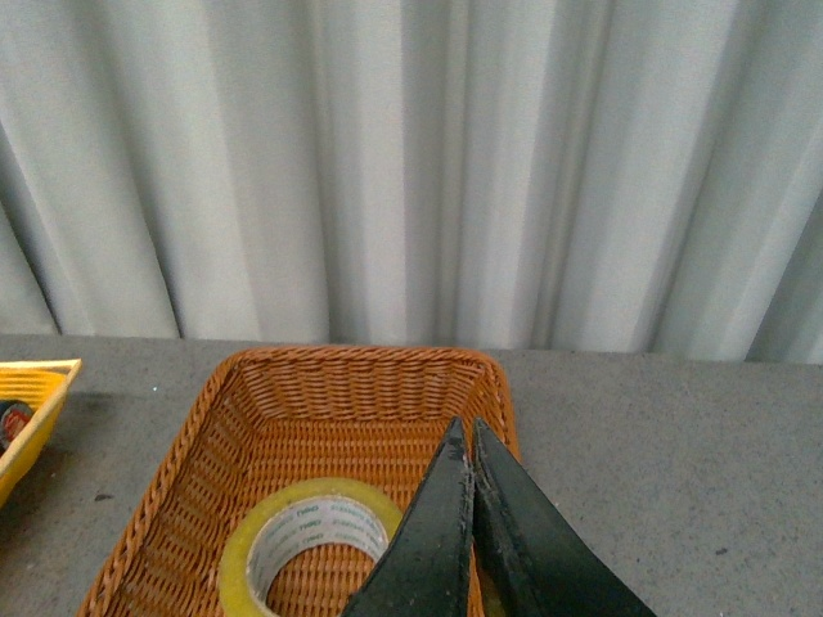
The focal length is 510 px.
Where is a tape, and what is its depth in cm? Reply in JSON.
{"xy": [324, 510], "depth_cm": 33.1}
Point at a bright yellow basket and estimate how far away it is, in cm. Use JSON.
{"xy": [41, 384], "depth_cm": 44.3}
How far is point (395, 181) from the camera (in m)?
0.475
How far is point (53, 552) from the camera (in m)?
0.364
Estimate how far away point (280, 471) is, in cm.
40.8
